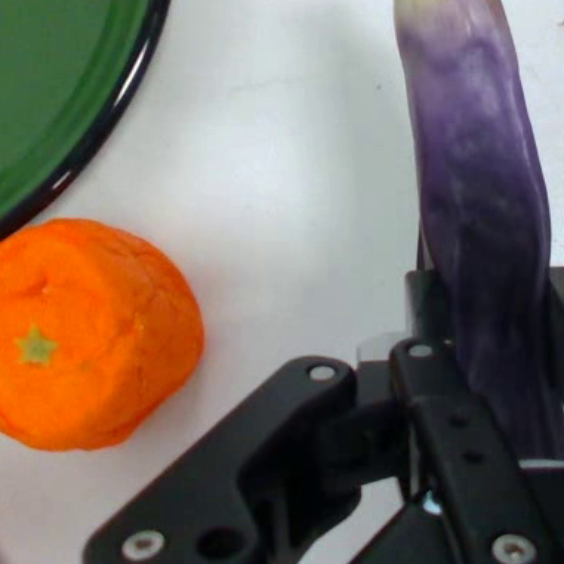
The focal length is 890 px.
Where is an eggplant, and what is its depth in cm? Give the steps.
Pixel: (475, 175)
Edges: (418, 179), (538, 165)
Size in pixels = √((538 − 418)² + (179 − 165)²) = 121 px
Physical size ≈ 2.6 cm
Depth = focal length × physical size ÷ size in pixels = 890 × 2.6 ÷ 121 = 19.1 cm
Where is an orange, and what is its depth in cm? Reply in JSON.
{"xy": [73, 333], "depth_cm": 22.5}
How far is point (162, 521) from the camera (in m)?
0.107
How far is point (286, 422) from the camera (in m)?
0.130
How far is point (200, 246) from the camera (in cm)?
27.6
